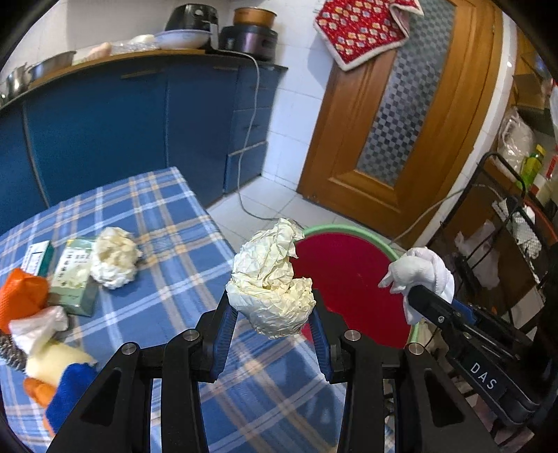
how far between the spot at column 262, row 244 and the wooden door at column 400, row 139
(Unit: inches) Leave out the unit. 45.6
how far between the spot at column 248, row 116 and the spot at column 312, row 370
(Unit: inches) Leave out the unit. 44.2
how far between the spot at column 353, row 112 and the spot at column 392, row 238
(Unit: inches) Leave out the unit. 31.3
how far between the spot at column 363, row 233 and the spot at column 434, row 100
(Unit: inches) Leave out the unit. 39.2
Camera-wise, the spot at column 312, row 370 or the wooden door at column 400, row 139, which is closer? spot at column 312, row 370
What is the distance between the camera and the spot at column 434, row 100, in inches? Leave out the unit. 26.7
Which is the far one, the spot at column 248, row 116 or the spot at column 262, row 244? spot at column 248, row 116
